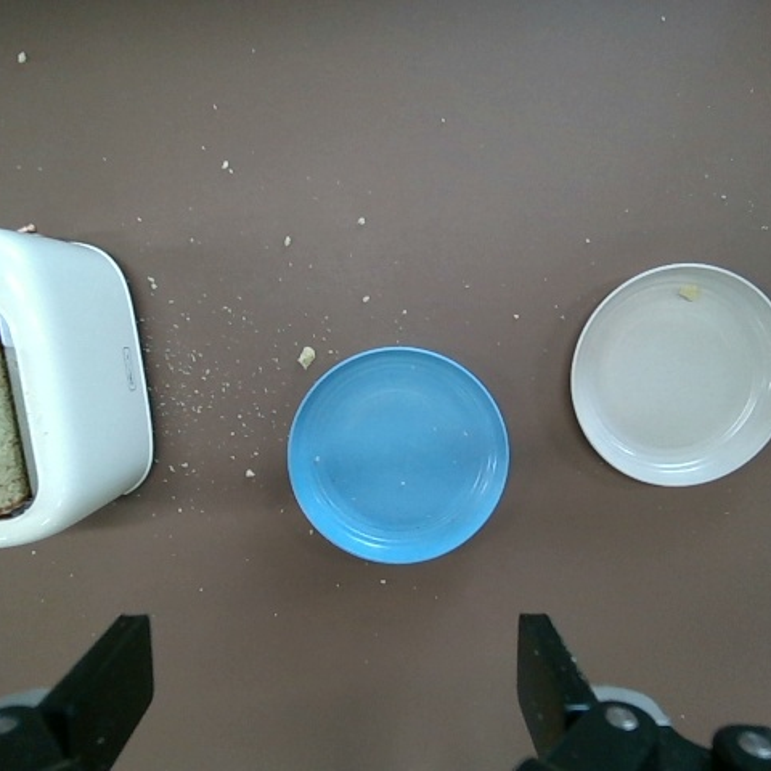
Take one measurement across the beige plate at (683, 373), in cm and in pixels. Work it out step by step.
Physical span ≈ 19.8 cm
Opposite edges: (683, 264), (683, 485)
Span in pixels = 485 - 264 = 221 px
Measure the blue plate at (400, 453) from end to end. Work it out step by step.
Physical span ≈ 19.7 cm
Opposite edges: (288, 455), (508, 455)
Span in pixels = 508 - 288 = 220 px
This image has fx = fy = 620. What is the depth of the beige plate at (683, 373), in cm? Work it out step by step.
Depth = focal length × physical span / span in pixels = 620 × 19.8 / 221 = 55.5 cm
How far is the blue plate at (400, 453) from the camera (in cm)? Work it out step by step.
Depth = focal length × physical span / span in pixels = 620 × 19.7 / 220 = 55.5 cm
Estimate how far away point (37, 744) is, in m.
0.098
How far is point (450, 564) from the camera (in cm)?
58.9
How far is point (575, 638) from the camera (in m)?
0.595
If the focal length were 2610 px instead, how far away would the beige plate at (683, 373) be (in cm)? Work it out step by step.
Depth = focal length × physical span / span in pixels = 2610 × 19.8 / 221 = 233.8 cm
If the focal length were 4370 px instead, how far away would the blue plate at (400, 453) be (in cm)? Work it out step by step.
Depth = focal length × physical span / span in pixels = 4370 × 19.7 / 220 = 391.3 cm
